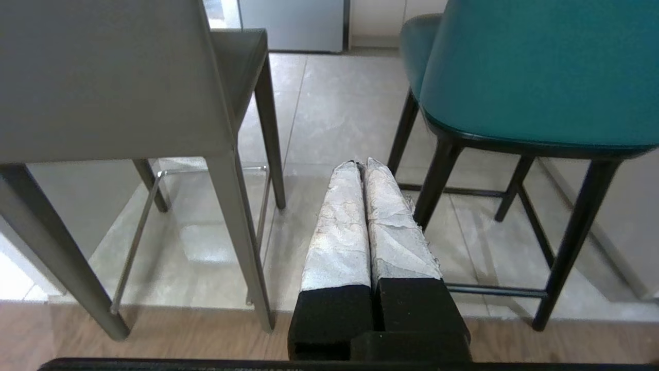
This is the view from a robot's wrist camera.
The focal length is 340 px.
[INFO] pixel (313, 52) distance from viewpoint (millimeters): 2171
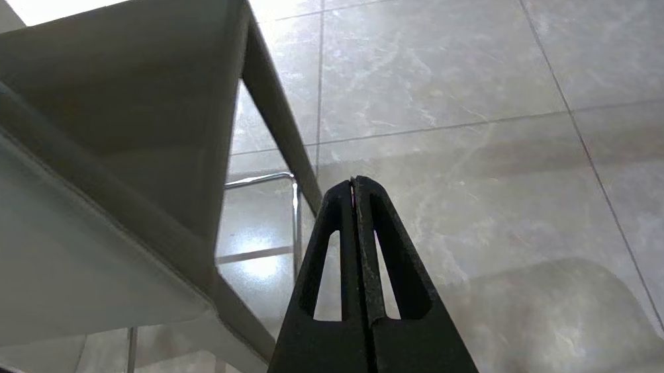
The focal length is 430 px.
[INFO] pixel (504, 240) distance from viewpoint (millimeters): 876
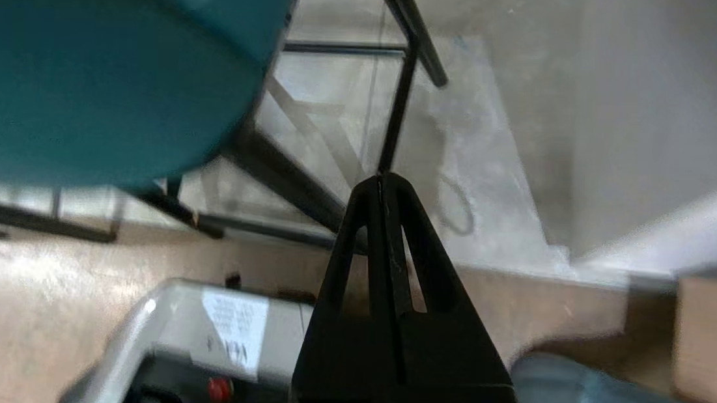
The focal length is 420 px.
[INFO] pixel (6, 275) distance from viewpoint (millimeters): 1023
